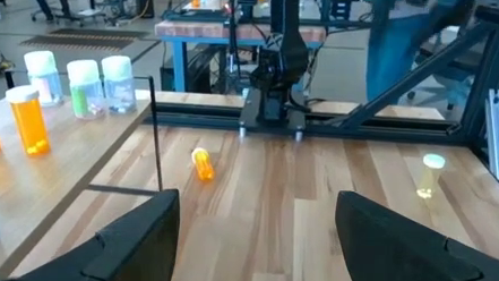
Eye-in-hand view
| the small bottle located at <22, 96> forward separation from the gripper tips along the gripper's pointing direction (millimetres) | 225 |
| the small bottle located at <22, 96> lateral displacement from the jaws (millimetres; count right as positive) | -199 |
